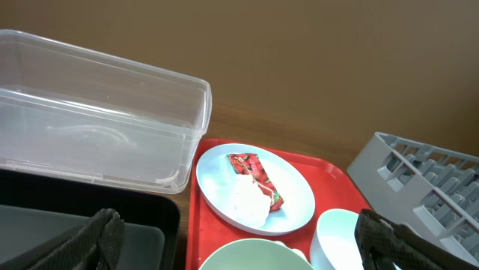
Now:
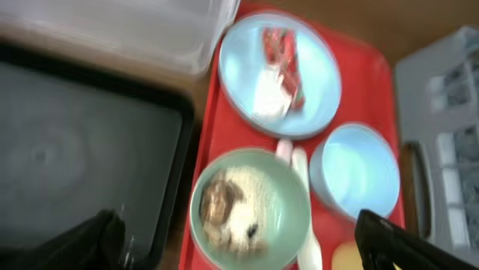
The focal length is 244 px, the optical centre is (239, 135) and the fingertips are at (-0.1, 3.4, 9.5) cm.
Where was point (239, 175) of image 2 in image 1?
out of view
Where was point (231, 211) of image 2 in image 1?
out of view
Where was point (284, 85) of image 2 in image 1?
[260, 190]
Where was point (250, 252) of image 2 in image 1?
out of view
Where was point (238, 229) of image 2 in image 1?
out of view
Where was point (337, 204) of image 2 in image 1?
out of view
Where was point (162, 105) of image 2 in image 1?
[141, 224]
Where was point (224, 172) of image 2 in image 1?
out of view
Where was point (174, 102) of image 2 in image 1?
[153, 213]
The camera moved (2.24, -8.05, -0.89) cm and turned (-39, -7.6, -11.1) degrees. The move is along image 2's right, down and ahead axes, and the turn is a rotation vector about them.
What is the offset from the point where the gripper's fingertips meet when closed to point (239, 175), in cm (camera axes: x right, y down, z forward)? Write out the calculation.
Same point in image 1: out of view, so can't triangulate
Estimated depth: about 28.5 cm
Right of the camera = (x - centre x) * depth / focal length = (239 - 239) * 28.5 / 244 = 0.0 cm
Down from the camera = (y - centre y) * depth / focal length = (175 - 135) * 28.5 / 244 = 4.7 cm
From the fingertips = (right, down, depth) - fingertips = (0.0, 4.7, 28.5) - (-0.1, 3.4, 9.5) = (0.1, 1.3, 19.0) cm
Would closing now pinch that exact spot? no
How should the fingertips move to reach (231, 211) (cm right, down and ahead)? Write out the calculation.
Same point in image 1: out of view, so can't triangulate
Estimated depth: about 27.0 cm
Right of the camera = (x - centre x) * depth / focal length = (231 - 239) * 27.0 / 244 = -0.9 cm
Down from the camera = (y - centre y) * depth / focal length = (211 - 135) * 27.0 / 244 = 8.4 cm
From the fingertips = (right, down, depth) - fingertips = (-0.9, 8.4, 27.0) - (-0.1, 3.4, 9.5) = (-0.8, 5.0, 17.5) cm
Would closing now pinch that exact spot? no
